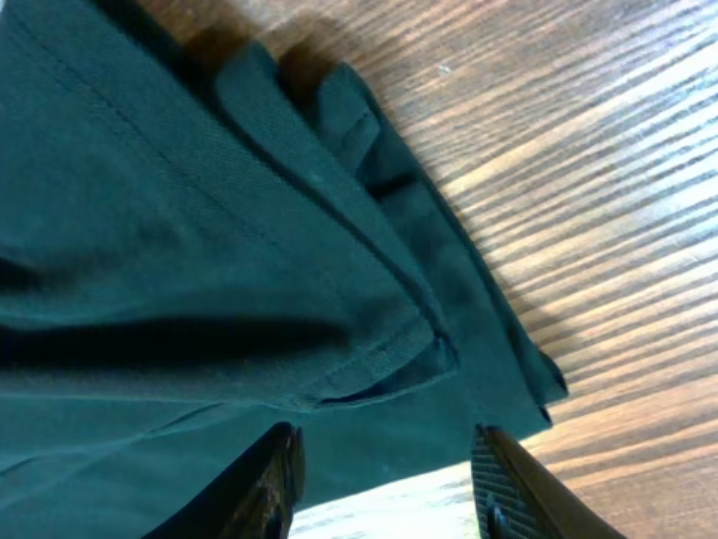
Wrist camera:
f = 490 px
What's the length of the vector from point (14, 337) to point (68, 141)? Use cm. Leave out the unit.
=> 9.0
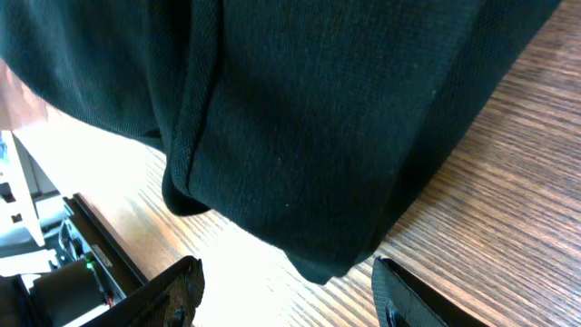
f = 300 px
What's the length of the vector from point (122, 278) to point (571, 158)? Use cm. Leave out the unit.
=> 38.7
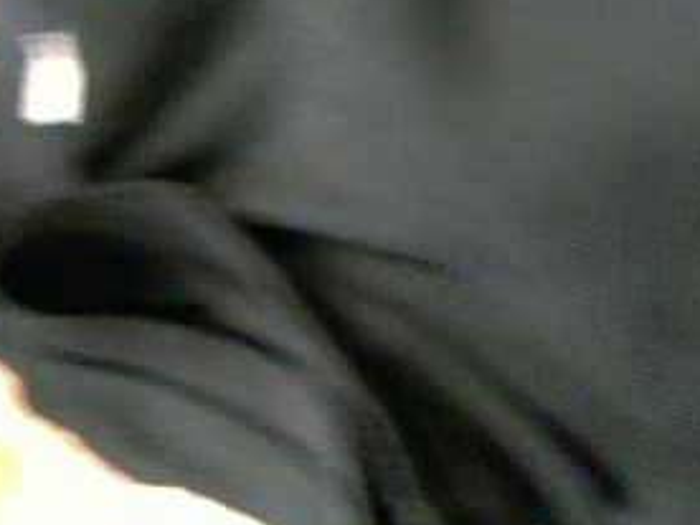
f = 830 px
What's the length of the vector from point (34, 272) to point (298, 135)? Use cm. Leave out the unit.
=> 7.6
